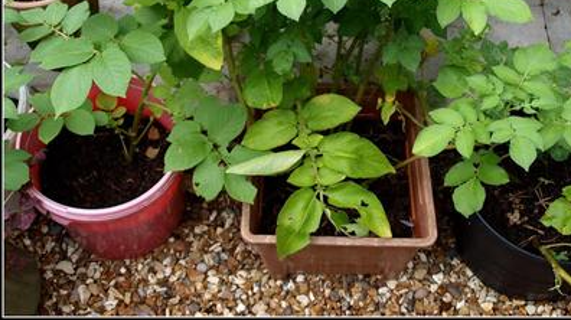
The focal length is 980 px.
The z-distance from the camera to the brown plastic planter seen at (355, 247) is 5.2 ft.
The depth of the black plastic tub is 5.3 ft.
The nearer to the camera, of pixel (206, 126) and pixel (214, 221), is pixel (206, 126).
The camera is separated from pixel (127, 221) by 5.4 ft.
